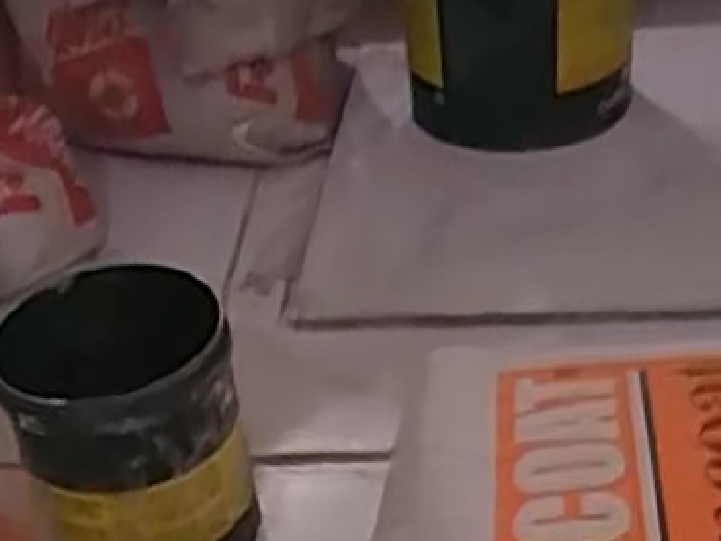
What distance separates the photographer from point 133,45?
94.2 centimetres

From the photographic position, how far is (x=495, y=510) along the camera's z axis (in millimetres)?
496

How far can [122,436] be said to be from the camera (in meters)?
0.566

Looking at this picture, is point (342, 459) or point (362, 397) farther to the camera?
point (362, 397)

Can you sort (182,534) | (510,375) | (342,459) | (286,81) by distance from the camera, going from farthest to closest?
(286,81)
(342,459)
(182,534)
(510,375)

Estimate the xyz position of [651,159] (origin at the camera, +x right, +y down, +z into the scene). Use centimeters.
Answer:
(20.8, -7.9, 94.3)

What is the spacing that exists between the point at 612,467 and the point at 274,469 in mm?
247

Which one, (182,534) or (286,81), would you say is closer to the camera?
(182,534)

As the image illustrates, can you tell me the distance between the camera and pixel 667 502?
480 mm

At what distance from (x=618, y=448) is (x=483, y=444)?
0.177ft

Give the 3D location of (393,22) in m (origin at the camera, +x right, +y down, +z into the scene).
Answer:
(0.026, -0.196, 1.050)

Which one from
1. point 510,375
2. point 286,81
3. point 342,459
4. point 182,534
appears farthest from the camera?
point 286,81

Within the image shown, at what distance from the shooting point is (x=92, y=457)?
576 millimetres

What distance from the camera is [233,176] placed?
0.966m

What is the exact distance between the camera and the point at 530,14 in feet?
2.910

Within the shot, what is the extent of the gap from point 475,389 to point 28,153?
45.3 centimetres

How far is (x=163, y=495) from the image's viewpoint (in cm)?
59.6

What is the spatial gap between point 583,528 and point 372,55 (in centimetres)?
65.2

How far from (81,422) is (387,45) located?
1.894 feet

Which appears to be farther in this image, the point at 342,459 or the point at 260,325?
the point at 260,325

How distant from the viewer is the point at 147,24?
3.043 feet

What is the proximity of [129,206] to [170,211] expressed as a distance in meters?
0.037

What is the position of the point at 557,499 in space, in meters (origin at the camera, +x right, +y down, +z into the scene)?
(0.075, 0.087, 0.492)
